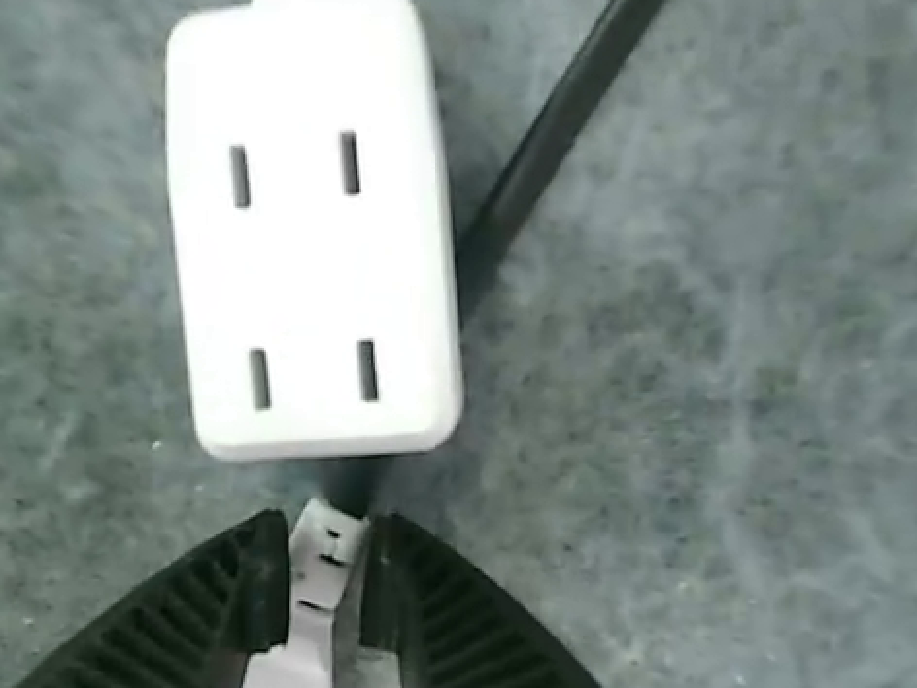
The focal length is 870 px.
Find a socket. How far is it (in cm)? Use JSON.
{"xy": [313, 226], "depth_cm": 9.5}
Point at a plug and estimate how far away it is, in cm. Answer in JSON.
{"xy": [284, 683], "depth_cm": 12.6}
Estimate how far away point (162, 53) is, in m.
0.11
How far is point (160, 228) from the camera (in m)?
0.12
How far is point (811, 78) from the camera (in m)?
0.11
